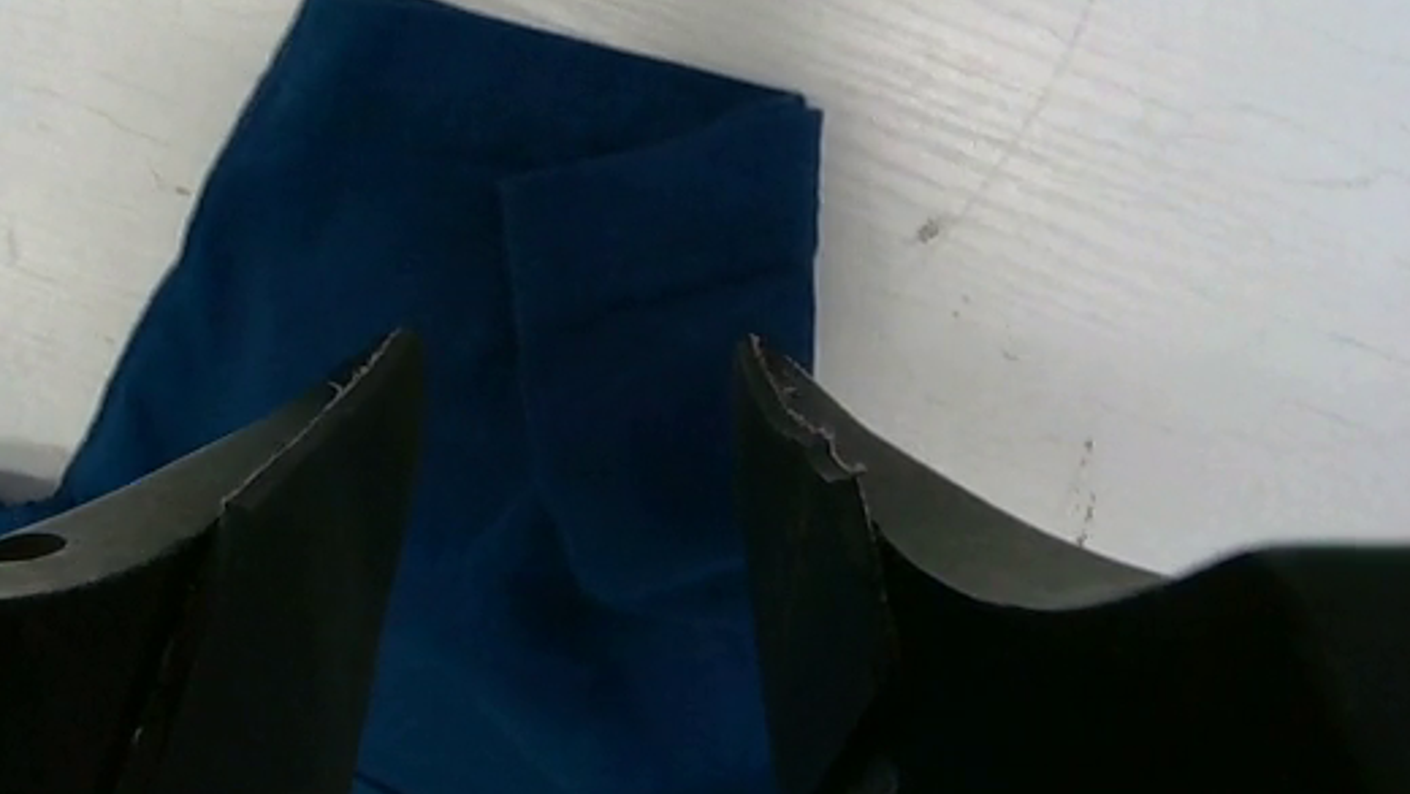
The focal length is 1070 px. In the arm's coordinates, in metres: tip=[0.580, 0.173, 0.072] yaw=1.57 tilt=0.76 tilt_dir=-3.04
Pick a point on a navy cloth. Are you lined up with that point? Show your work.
Navy cloth: at (584, 218)
Going straight down, the gripper lands at: (601, 313)
Error right in the image ≈ -0.003 m
Error up in the image ≈ 0.016 m
Image right, in the arm's axes = (cos(yaw), sin(yaw)) = (cos(1.57), sin(1.57)) = (0.001, 1.000)
Image up, in the arm's axes = (-sin(yaw), cos(yaw)) = (-1.000, 0.001)
Move = error right × image right + error up × image up = -0.003 × (0.001, 1.000) + 0.016 × (-1.000, 0.001) = (-0.016, -0.003) m
New position = tip + move = (0.580, 0.173) + (-0.016, -0.003) = (0.564, 0.170) m
Length of the move = √((-0.016)² + (-0.003)²) = 0.016 m
Lined up (within 0.02 m)? 0.016 < 0.02, so yes
